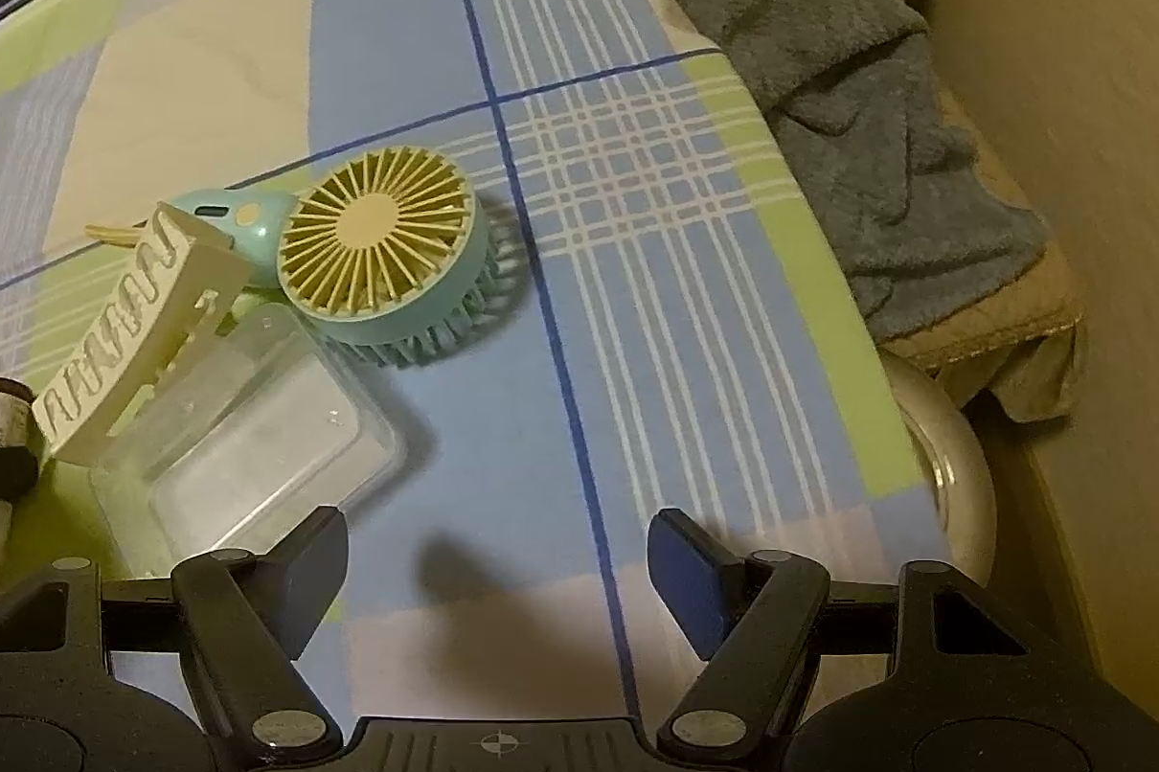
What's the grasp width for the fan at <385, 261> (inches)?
about 2.3 inches
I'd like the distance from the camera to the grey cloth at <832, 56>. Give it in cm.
about 48.2 centimeters
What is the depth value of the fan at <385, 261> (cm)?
about 19.5 centimeters
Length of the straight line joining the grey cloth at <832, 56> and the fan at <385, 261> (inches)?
about 18.0 inches
